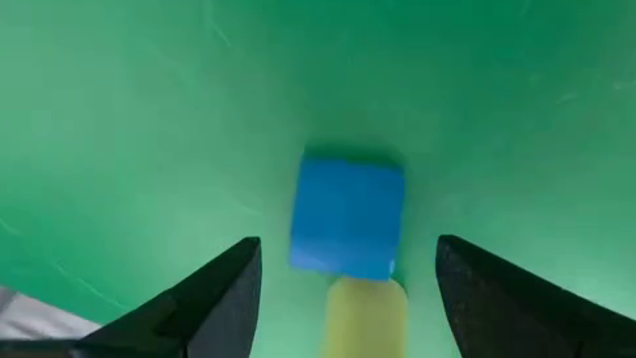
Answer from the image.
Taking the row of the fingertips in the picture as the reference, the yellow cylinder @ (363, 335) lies below it.
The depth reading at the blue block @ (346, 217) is 4.7 inches.
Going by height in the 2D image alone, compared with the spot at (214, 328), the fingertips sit higher.
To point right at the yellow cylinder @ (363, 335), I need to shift 0.3 inches to the right and 1.4 inches down.
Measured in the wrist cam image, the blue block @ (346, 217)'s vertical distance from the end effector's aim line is 0.2 inches up.
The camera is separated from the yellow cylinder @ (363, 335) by 5.2 inches.
